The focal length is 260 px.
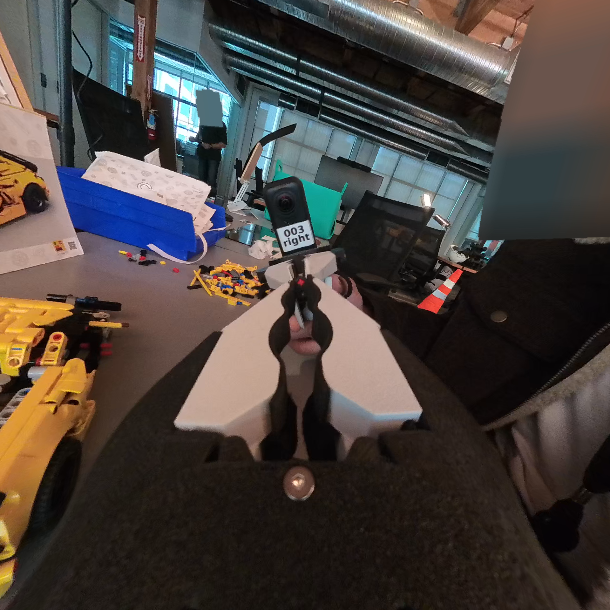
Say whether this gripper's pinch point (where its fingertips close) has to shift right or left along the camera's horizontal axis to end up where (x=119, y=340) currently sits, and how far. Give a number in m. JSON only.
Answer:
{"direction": "left", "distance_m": 0.202}

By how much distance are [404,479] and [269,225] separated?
1.351 m

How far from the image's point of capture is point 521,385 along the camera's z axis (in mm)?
274

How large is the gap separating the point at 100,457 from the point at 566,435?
36.9 centimetres

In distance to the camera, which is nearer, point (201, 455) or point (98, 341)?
point (201, 455)

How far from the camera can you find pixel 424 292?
155.84 inches

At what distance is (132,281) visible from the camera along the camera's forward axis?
0.401m

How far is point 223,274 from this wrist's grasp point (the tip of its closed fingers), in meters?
0.410

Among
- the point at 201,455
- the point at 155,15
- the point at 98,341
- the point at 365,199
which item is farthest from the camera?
the point at 155,15

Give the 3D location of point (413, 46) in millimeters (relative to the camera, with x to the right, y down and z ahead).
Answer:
(1196, -2836, 2812)

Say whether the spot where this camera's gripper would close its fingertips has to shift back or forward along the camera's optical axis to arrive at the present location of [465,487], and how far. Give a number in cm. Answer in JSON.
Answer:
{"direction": "back", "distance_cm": 10.0}

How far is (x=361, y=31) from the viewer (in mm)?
2789

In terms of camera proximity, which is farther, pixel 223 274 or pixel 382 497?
pixel 223 274

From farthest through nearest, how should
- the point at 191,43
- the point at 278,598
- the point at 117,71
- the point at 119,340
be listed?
the point at 117,71 → the point at 191,43 → the point at 119,340 → the point at 278,598

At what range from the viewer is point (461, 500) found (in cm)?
4.8

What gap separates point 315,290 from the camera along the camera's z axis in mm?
124

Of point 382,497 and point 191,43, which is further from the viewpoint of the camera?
point 191,43

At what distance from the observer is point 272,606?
37 millimetres

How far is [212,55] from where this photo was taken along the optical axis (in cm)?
467.4

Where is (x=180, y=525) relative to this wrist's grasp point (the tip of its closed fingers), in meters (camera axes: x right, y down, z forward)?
(-0.021, 0.052, -0.108)

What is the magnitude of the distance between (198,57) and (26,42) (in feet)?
7.422

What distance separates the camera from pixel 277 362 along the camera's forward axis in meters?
0.081

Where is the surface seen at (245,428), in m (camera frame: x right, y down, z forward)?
(-0.015, 0.031, 0.065)

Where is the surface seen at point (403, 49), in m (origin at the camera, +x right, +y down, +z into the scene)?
(1.103, -2.870, 2.870)

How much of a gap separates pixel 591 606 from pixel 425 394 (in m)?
0.302

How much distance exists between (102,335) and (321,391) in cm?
25.6

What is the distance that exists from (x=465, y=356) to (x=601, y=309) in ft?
0.420
